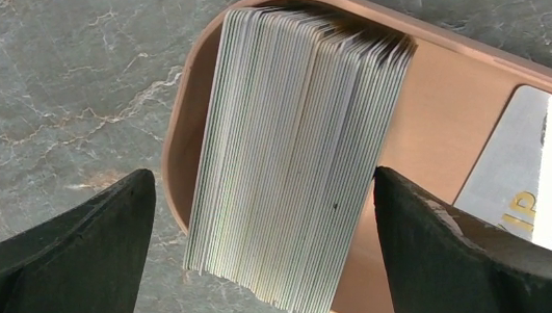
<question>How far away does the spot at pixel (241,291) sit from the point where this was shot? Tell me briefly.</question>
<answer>From the lens, the spot at pixel (241,291) is about 8.8 inches away.</answer>
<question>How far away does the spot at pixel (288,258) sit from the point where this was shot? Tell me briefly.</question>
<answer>From the lens, the spot at pixel (288,258) is about 5.5 inches away.</answer>
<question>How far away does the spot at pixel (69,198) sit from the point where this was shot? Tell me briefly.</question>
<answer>From the lens, the spot at pixel (69,198) is about 9.0 inches away.</answer>
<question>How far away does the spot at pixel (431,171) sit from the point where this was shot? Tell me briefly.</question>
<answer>From the lens, the spot at pixel (431,171) is about 6.9 inches away.</answer>
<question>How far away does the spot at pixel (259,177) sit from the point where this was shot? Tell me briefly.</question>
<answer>From the lens, the spot at pixel (259,177) is about 5.1 inches away.</answer>
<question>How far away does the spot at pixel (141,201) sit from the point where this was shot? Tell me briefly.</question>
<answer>From the lens, the spot at pixel (141,201) is about 5.2 inches away.</answer>
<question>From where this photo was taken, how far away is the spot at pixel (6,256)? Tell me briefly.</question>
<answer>The camera sees the spot at pixel (6,256) at a depth of 3.1 inches.</answer>
